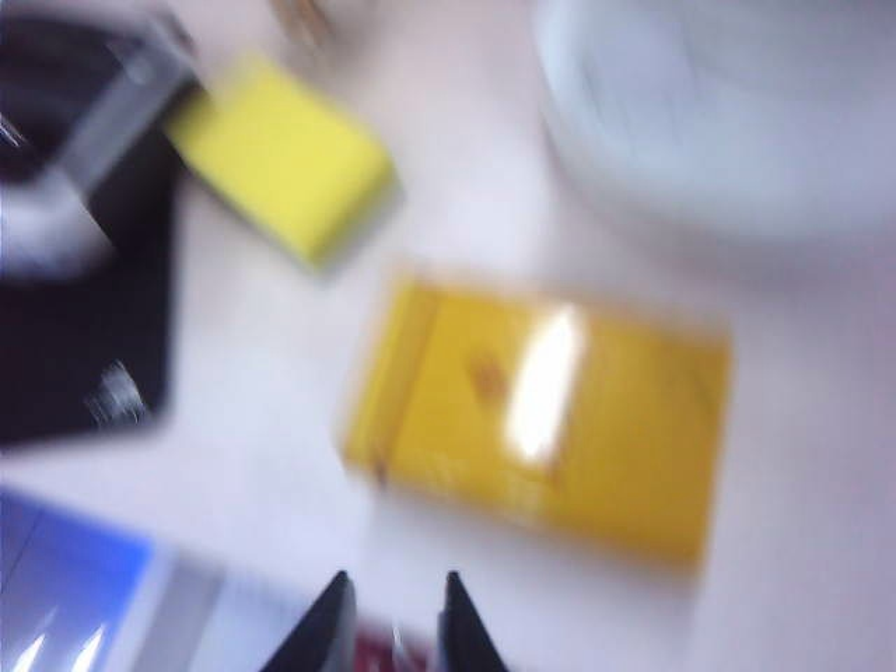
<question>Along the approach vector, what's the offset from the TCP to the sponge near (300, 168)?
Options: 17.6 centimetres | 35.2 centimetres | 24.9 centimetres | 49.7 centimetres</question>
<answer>24.9 centimetres</answer>
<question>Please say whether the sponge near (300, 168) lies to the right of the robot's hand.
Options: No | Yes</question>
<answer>No</answer>
